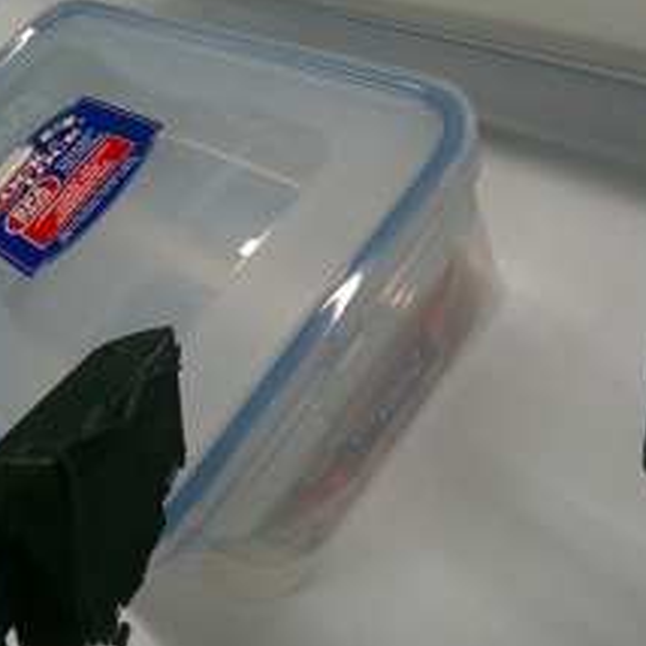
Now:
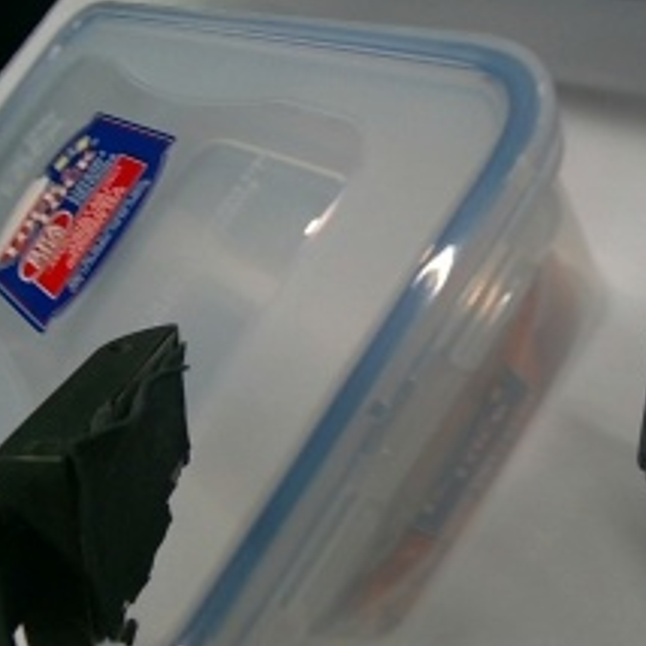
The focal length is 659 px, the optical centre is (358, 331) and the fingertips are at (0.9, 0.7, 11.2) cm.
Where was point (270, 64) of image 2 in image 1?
[251, 72]
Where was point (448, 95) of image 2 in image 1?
[397, 115]
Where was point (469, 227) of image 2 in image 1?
[411, 211]
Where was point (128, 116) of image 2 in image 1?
[115, 102]
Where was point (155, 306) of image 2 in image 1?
[133, 274]
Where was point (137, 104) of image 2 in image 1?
[122, 93]
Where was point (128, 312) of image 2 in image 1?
[110, 274]
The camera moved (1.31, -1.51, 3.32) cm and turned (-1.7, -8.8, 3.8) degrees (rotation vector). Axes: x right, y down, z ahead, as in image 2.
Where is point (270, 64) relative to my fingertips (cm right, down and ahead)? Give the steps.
Match in image 1: (251, 72)
Lens distortion: small
Without the rotation = (251, 72) rotated by (1.7, 8.8, -3.8) degrees = (335, 58)
Shift in x = 335 - 270 = 65 px
Pixels from centre = 335 - 358 = -23 px
Depth = (focal length * move right - pixels from centre * move ahead) / shift = (659 * 1.31 - (-23) * 3.32) / 65 = (863.29 - (-76.36)) / 65 = 939.65 / 65 = 14.5 cm
Right of the camera = (x - centre x) * depth / focal length = (270 - 358) * 14.5 / 659 = -1.9 cm
Down from the camera = (y - centre y) * depth / focal length = (64 - 331) * 14.5 / 659 = -5.9 cm
From the fingertips = (right, down, depth) - fingertips = (-1.9, -5.9, 14.5) - (0.9, 0.7, 11.2) = (-2.8, -6.6, 3.3) cm
Is that point where the fingertips would close? no
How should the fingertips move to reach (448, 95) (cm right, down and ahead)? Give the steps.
Match in image 1: (397, 115)
Lens distortion: small
Without the rotation = (397, 115) rotated by (1.7, 8.8, -3.8) degrees = (486, 83)
Shift in x = 486 - 448 = 38 px
Pixels from centre = 486 - 358 = 128 px
Depth = (focal length * move right - pixels from centre * move ahead) / shift = (659 * 1.31 - 128 * 3.32) / 38 = (863.29 - 424.96) / 38 = 438.33 / 38 = 11.5 cm
Right of the camera = (x - centre x) * depth / focal length = (448 - 358) * 11.5 / 659 = 1.6 cm
Down from the camera = (y - centre y) * depth / focal length = (95 - 331) * 11.5 / 659 = -4.1 cm
From the fingertips = (right, down, depth) - fingertips = (1.6, -4.1, 11.5) - (0.9, 0.7, 11.2) = (0.7, -4.8, 0.3) cm
Is that point where the fingertips would close? no
